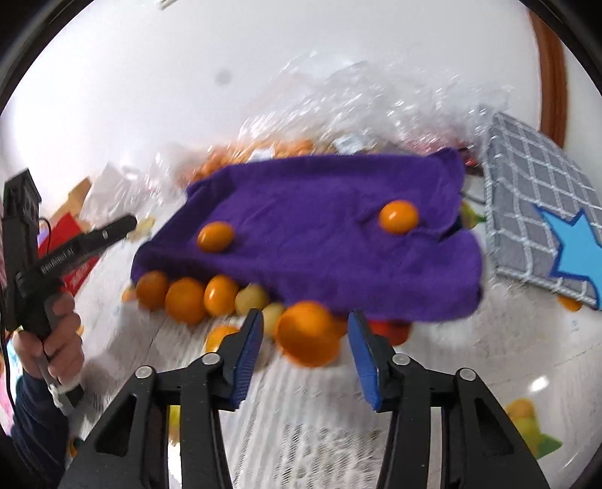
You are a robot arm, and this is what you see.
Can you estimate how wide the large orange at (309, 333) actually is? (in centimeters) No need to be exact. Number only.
4

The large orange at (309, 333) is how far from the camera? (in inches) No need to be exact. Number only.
5

